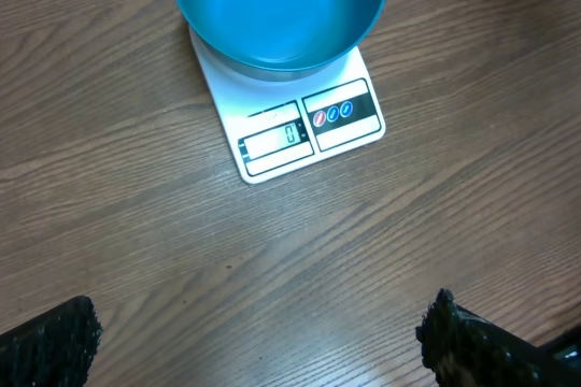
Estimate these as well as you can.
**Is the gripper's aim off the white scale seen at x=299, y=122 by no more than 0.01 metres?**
No

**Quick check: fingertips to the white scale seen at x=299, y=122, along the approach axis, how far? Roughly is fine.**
About 0.26 metres

